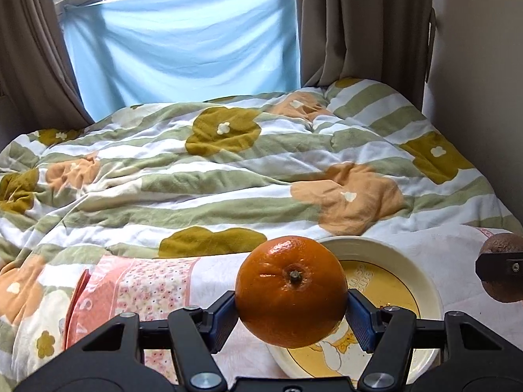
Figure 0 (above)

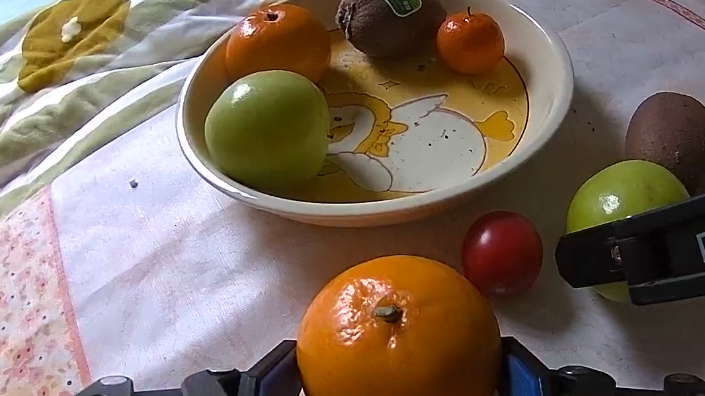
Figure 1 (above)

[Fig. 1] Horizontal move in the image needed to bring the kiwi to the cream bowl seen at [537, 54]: right.
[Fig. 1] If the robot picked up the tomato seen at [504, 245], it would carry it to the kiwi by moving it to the left in the frame.
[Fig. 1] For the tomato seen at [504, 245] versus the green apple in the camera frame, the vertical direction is down.
